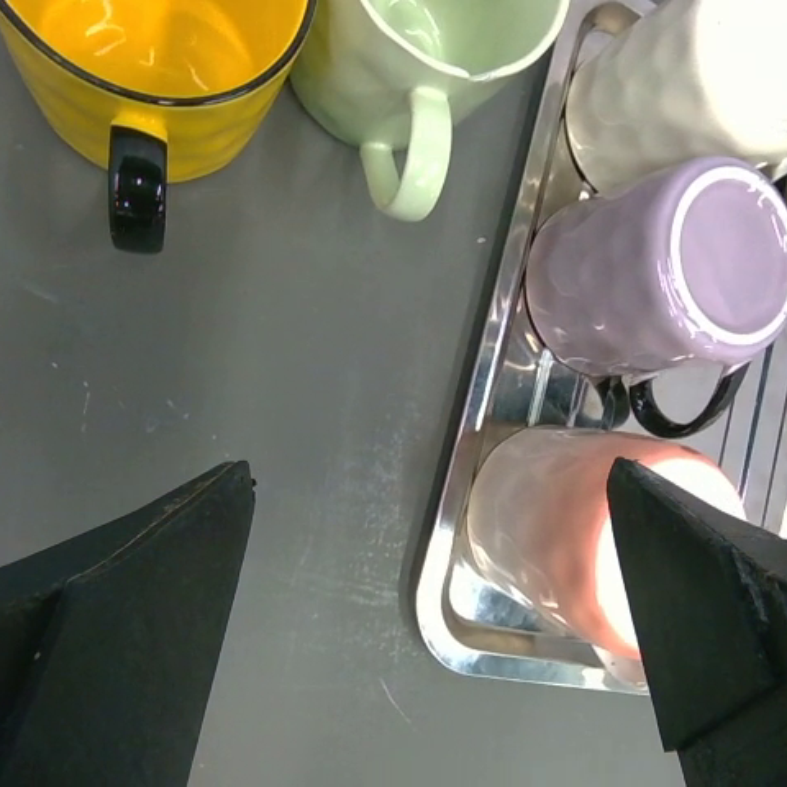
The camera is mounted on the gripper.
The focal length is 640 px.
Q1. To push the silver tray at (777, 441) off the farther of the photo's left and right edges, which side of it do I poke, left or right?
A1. right

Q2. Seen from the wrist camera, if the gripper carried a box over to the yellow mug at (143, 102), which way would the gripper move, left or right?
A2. left

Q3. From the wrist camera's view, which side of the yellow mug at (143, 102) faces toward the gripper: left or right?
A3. right

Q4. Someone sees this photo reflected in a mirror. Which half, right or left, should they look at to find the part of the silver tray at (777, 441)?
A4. left

